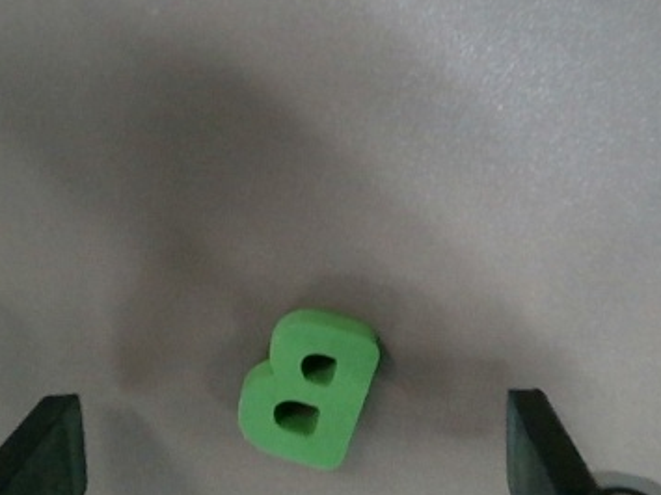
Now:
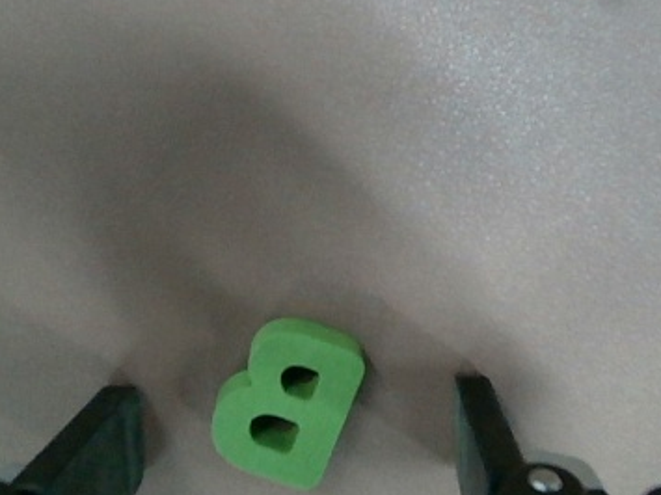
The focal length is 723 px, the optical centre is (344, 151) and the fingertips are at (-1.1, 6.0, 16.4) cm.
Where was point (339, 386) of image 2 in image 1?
[356, 372]
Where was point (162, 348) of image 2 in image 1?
[184, 340]
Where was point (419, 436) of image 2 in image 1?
[435, 416]
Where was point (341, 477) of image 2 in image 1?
[361, 456]
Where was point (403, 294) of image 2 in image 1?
[412, 282]
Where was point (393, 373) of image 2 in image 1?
[407, 356]
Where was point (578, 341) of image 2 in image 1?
[582, 320]
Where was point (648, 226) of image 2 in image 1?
[645, 207]
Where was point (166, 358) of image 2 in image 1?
[188, 349]
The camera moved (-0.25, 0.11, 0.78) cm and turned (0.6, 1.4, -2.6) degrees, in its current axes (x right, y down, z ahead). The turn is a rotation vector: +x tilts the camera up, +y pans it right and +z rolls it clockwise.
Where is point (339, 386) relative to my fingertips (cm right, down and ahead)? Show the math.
Same point in image 1: (356, 372)
Lens distortion: small, but there's too little parallax to triangulate reliably
Estimated depth ≈ 13.7 cm
Right of the camera = (x − centre x) × depth / focal length = (339 − 344) × 13.7 / 723 = -0.1 cm
Down from the camera = (y − centre y) × depth / focal length = (386 − 151) × 13.7 / 723 = 4.5 cm
From the fingertips = (right, down, depth) − fingertips = (-0.1, 4.5, 13.7) − (-1.1, 6.0, 16.4) = (1.0, -1.5, -2.7) cm
Would the fingertips close on that exact spot? maybe
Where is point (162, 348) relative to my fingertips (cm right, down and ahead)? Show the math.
Same point in image 1: (184, 340)
Lens distortion: small
Corrected for the turn = (184, 340) rotated by (-0.6, -1.4, 2.6) degrees = (156, 341)
Shift in y = 341 − 348 = -7 px, too small to triangulate
Estimated depth ≈ 14.4 cm
Right of the camera = (x − centre x) × depth / focal length = (162 − 344) × 14.4 / 723 = -3.6 cm
Down from the camera = (y − centre y) × depth / focal length = (348 − 151) × 14.4 / 723 = 3.9 cm
From the fingertips = (right, down, depth) − fingertips = (-3.6, 3.9, 14.4) − (-1.1, 6.0, 16.4) = (-2.5, -2.1, -2.0) cm
Would the fingertips close on that exact spot? no
